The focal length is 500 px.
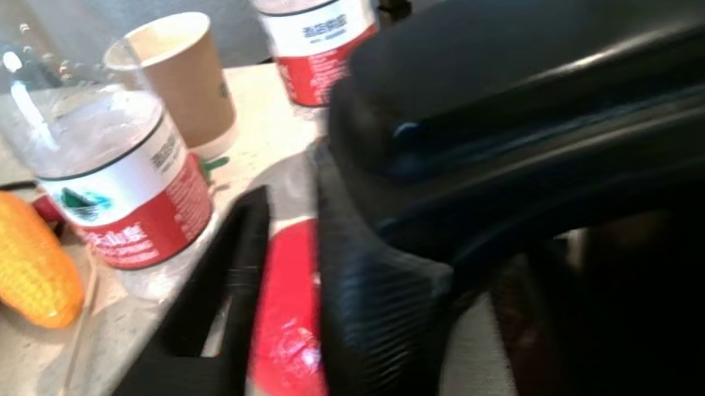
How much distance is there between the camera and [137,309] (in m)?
0.31

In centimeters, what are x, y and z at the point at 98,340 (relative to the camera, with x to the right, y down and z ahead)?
(-16.0, 9.0, 30.4)

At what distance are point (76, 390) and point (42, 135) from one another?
170 millimetres

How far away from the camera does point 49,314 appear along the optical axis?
293mm

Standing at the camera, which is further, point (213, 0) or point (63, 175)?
point (213, 0)

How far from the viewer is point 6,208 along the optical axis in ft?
1.09

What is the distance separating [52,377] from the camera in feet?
0.96

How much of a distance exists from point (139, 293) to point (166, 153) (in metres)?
0.08

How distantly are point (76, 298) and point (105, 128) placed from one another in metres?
0.16

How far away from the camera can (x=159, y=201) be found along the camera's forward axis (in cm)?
22.5

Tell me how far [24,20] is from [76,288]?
182mm

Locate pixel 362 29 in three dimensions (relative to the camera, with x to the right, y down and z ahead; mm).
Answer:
(5, -94, 286)

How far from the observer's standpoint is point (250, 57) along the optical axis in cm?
64.1

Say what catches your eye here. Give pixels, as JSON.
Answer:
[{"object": "kettle", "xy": [571, 174]}]

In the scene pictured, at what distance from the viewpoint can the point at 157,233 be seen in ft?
0.76

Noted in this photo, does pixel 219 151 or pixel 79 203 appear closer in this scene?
pixel 79 203

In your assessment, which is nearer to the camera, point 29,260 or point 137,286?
point 137,286

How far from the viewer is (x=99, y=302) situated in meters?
0.32
